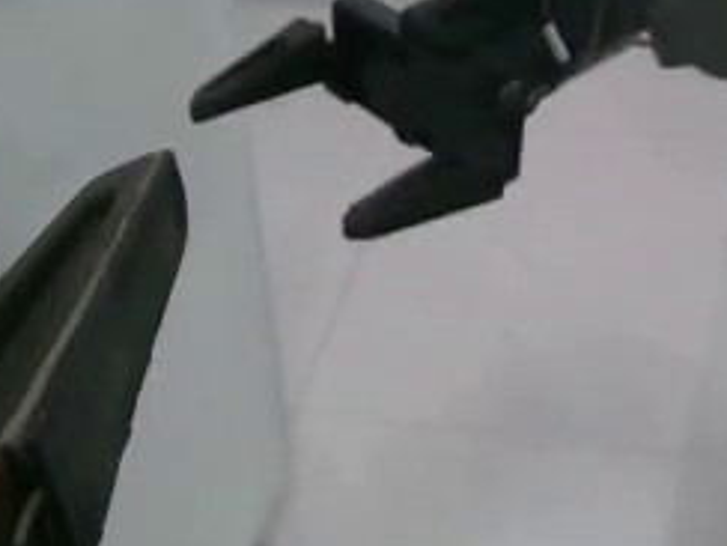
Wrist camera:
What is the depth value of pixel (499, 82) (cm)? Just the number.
42.2
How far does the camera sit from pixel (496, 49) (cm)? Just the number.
41.8
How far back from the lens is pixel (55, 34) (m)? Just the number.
0.557
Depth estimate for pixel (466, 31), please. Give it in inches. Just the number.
16.5
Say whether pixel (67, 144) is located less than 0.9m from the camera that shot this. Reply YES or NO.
YES
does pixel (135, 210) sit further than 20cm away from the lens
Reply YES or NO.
NO
